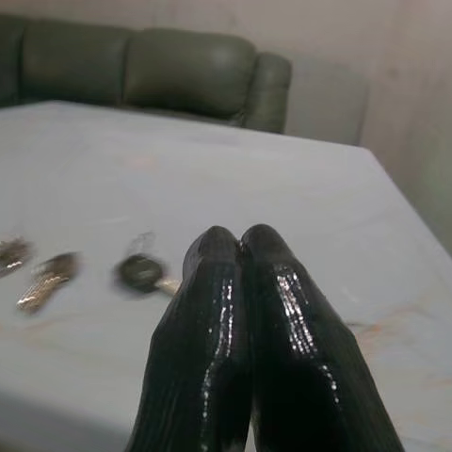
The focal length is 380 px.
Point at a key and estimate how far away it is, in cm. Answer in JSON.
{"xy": [60, 268], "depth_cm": 26.6}
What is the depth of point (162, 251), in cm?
31.5
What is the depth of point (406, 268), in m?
0.34
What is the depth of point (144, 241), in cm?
32.7
